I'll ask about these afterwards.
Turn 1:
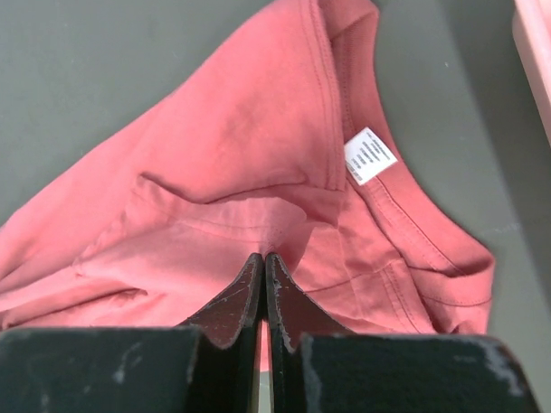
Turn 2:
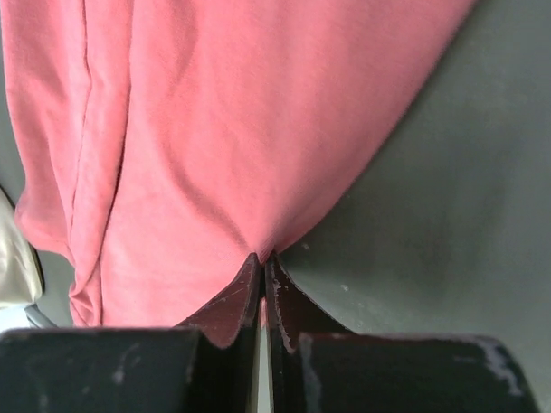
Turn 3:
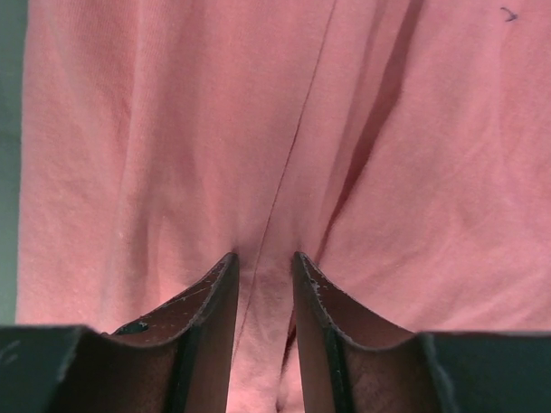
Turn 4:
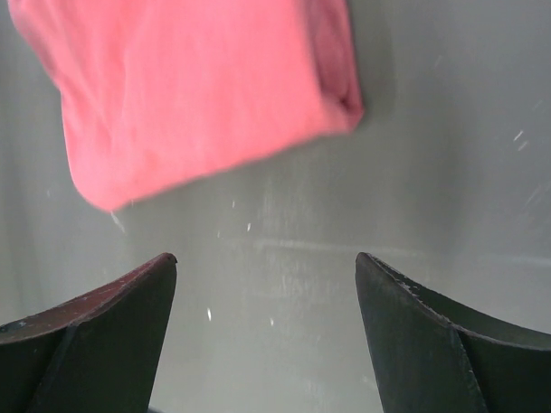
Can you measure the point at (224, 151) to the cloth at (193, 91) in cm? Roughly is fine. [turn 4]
approximately 4cm

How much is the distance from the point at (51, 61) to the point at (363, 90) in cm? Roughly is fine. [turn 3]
approximately 11cm

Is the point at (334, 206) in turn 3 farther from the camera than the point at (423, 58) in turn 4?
no

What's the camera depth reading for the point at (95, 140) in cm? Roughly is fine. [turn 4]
approximately 27cm

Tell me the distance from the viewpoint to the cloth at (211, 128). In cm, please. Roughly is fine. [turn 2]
approximately 14cm

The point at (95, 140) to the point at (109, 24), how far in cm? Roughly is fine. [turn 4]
approximately 8cm

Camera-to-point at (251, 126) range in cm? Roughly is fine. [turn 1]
approximately 23cm

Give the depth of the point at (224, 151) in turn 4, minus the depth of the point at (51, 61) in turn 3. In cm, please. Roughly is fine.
9cm

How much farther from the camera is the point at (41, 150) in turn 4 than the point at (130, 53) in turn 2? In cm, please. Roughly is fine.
24cm

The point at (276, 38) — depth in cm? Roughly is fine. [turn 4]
approximately 18cm

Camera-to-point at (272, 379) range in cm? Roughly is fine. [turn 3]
approximately 16cm

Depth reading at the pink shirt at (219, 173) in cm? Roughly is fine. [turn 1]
approximately 24cm

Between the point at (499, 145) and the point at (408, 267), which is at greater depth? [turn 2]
the point at (408, 267)

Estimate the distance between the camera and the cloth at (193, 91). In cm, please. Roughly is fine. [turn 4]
approximately 21cm

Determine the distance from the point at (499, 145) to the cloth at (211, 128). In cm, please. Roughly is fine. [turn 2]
approximately 10cm

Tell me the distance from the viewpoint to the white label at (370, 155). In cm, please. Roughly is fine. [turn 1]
approximately 20cm

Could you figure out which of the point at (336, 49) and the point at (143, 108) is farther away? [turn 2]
the point at (143, 108)

